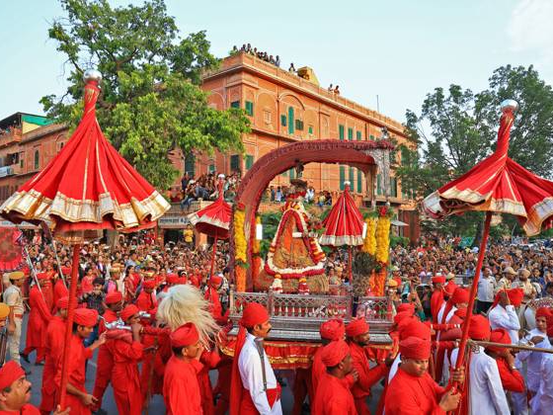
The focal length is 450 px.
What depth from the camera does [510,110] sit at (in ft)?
13.1

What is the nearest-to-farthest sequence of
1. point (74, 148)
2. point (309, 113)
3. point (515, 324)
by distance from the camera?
1. point (74, 148)
2. point (515, 324)
3. point (309, 113)

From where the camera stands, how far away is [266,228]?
2256 cm

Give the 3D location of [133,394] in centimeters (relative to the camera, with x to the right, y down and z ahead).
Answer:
(-167, 219, 525)

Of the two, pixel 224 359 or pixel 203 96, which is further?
pixel 203 96

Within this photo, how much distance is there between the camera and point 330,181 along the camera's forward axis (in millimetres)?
35225

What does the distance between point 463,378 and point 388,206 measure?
3.59 metres

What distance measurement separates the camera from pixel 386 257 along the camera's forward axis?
7204mm

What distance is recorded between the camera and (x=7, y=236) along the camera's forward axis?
10102 mm

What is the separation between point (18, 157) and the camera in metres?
47.7

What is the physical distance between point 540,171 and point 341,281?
20.4 meters

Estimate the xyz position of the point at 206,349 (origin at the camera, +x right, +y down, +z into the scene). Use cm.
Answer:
(-81, 164, 521)

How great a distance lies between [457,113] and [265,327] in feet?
85.5

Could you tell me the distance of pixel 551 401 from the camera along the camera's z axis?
4.98m

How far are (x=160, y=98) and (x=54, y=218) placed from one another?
19717mm

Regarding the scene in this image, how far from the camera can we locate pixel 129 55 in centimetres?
2166

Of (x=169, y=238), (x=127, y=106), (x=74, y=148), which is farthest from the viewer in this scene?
(x=169, y=238)

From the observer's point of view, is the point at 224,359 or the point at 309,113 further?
the point at 309,113

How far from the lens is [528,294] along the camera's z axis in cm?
922

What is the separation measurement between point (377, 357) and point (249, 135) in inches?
999

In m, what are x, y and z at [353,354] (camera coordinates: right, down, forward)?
(0.81, 1.56, 4.81)

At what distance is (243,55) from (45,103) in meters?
12.6

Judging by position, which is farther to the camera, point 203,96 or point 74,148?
point 203,96
